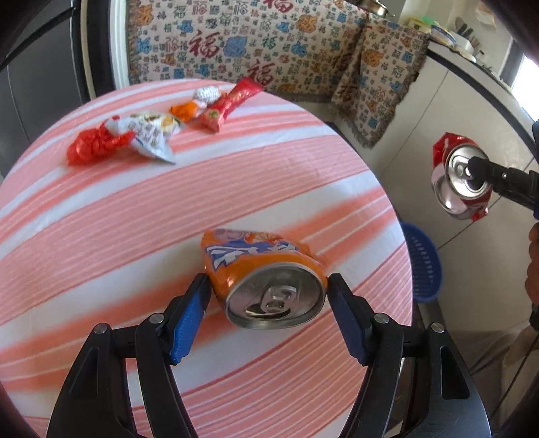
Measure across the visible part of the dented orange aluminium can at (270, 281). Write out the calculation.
Physical span: about 6.3 cm
Edge pixels: (209, 276), (327, 287)
Span in the image = sqrt((327 - 209)^2 + (287 - 276)^2) = 119 px
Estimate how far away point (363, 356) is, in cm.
6.1
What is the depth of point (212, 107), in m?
0.252
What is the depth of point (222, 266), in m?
0.104
